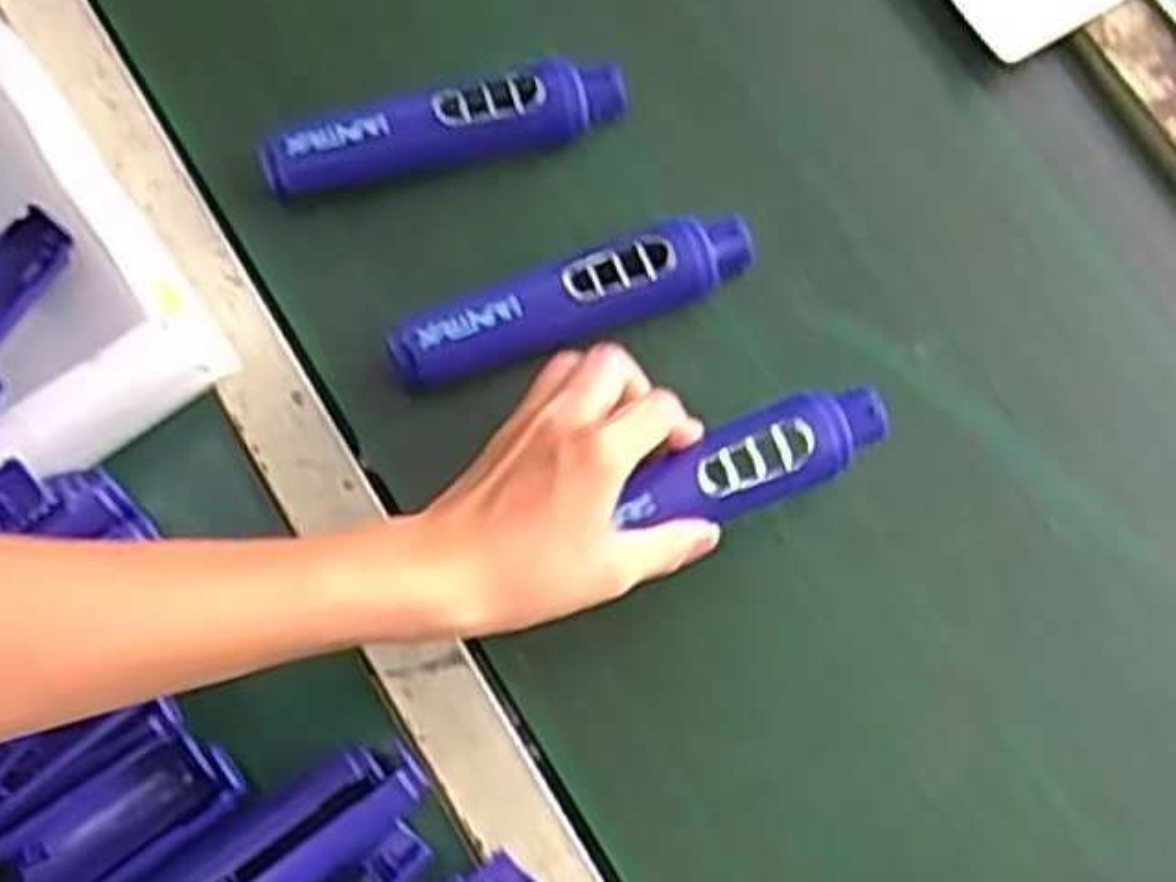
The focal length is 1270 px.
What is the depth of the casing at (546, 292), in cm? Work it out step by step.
Edges: (391, 366), (749, 236)
Real size ≈ 17.2 cm
Apparent size = √((749 − 391)² + (366 − 236)²) = 381 px
Distance = focal length × real size / apparent size = 1270 × 17.2 / 381 = 57.3 cm
